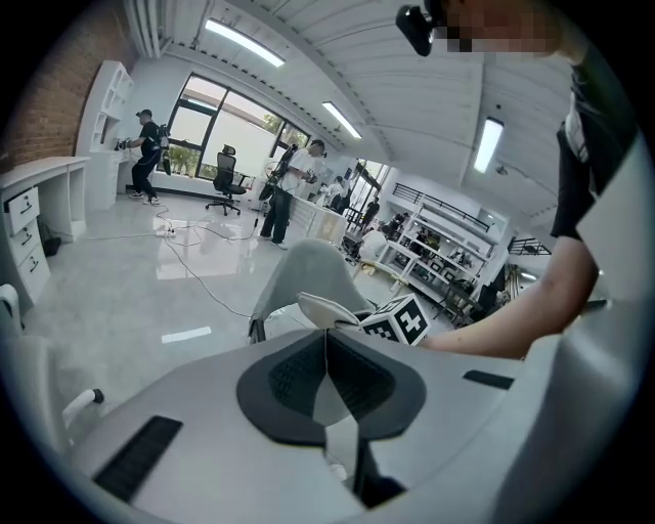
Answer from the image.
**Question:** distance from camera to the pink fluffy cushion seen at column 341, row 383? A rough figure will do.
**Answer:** This image doesn't seem to have a pink fluffy cushion in it.

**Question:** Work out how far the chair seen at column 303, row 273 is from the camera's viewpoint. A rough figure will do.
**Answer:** 0.6 m

